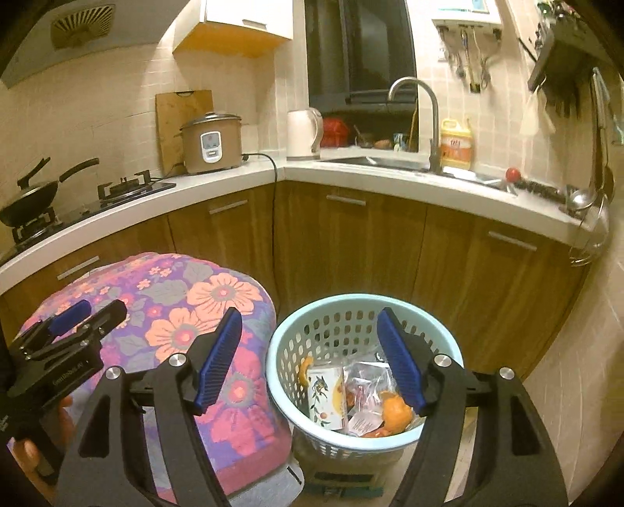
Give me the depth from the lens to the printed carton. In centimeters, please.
33.3
